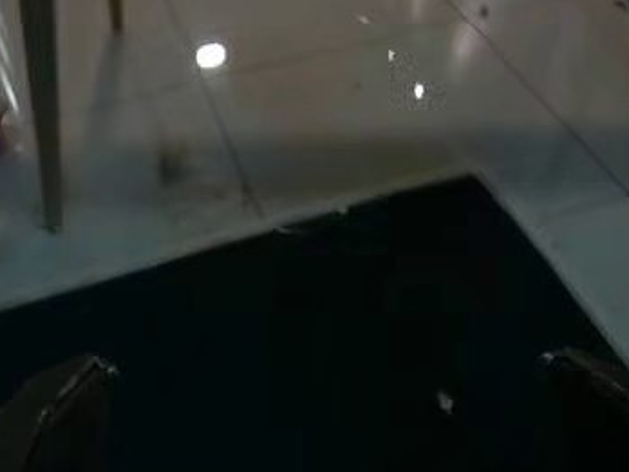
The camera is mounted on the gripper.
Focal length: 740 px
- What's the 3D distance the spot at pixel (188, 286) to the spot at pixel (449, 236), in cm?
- 38.5 centimeters
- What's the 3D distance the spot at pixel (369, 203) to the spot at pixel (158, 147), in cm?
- 37.3 centimeters
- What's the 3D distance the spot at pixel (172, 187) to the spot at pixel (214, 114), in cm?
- 18.7 centimeters
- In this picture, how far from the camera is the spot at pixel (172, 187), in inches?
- 46.1 inches
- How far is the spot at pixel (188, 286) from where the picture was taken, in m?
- 1.028 meters
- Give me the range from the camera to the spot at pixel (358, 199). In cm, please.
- 114.5 centimeters
